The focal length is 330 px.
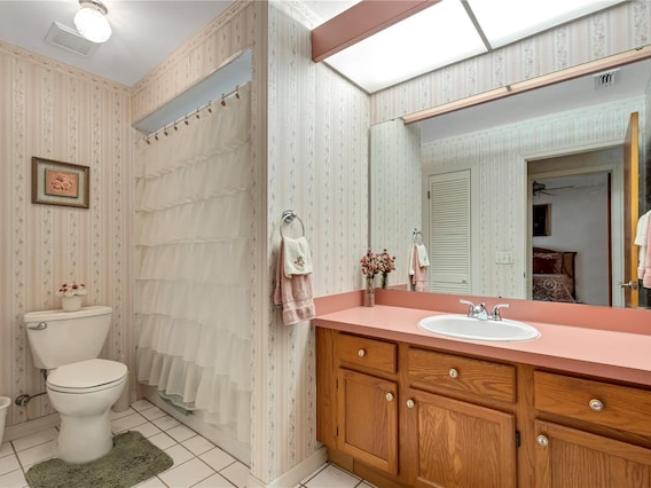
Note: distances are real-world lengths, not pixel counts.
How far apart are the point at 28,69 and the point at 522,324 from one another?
3316 mm

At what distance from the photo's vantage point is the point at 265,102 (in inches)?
64.1

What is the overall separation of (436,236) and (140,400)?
8.43 feet

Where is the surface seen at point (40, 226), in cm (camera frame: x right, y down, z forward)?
(-189, -12, 233)

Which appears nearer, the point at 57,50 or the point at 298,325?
the point at 298,325

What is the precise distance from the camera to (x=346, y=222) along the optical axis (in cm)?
207

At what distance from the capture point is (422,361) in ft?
4.67

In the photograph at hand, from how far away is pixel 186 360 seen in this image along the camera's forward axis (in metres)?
2.13

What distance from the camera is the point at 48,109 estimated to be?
2.37 meters

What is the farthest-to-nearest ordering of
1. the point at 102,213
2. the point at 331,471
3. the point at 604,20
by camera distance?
the point at 102,213 > the point at 331,471 > the point at 604,20

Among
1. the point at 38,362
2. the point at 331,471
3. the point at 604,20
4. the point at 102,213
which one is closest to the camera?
the point at 604,20

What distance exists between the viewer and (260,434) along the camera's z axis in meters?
1.63

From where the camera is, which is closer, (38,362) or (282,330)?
(282,330)

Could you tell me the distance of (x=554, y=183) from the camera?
5.19ft

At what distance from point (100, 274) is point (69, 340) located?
529mm

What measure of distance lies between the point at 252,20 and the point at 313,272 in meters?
1.33

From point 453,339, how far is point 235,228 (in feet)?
3.95

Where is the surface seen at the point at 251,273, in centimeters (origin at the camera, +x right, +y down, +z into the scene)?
(-37, 15, 173)

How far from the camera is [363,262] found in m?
2.12

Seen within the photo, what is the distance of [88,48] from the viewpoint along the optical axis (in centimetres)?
221

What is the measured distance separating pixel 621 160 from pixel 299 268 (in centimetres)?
152

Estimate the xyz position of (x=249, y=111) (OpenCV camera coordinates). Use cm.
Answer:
(-39, -68, 175)

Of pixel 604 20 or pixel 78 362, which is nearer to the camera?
pixel 604 20
